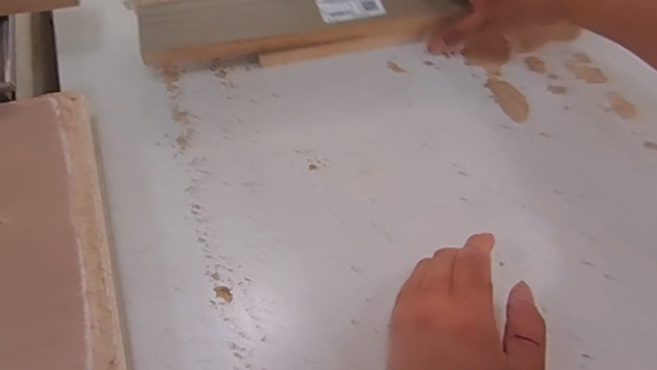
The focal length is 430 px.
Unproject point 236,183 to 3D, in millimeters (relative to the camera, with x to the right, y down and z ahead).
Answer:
(-77, -1, 359)

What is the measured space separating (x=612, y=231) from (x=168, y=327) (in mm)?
360

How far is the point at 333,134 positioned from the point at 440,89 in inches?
4.71

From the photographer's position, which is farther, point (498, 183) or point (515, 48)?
point (515, 48)

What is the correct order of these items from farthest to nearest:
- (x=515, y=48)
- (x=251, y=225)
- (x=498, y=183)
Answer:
1. (x=515, y=48)
2. (x=498, y=183)
3. (x=251, y=225)

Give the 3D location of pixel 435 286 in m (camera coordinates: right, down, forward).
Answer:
(0.066, 0.063, 0.283)

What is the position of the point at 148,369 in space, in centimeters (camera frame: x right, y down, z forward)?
(-12.3, 12.6, 29.5)

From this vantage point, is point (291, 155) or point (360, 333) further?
point (291, 155)

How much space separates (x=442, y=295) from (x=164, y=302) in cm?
19.3

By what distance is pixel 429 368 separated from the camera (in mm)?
264

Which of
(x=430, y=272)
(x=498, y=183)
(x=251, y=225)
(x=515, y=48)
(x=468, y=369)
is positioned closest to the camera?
(x=468, y=369)

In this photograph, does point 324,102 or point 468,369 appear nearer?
point 468,369

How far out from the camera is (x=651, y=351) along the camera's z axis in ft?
1.12

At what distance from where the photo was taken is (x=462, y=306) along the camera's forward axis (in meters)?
0.27

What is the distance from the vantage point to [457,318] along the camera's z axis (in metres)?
0.27

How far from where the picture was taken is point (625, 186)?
40.2cm

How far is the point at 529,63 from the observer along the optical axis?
454mm

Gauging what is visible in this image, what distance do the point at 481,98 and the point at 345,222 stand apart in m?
0.19

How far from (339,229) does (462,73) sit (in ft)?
0.69

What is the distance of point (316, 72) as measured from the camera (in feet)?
1.37

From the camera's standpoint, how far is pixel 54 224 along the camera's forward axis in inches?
11.45

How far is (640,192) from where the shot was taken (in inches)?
15.80

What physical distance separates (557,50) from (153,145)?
16.28 inches
